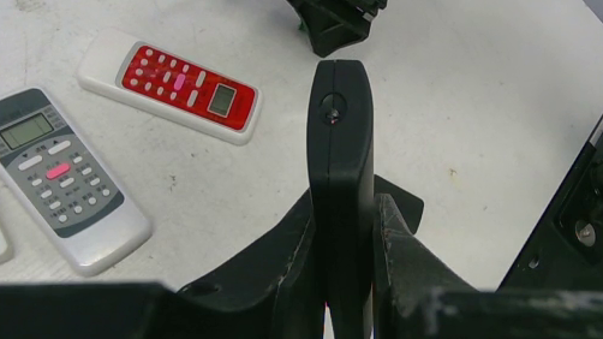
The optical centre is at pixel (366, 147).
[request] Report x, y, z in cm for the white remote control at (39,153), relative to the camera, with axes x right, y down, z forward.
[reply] (-21.5, 0.4, 30.7)
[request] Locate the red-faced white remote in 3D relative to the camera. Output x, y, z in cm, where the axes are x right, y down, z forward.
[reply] (-18.2, -5.8, 35.2)
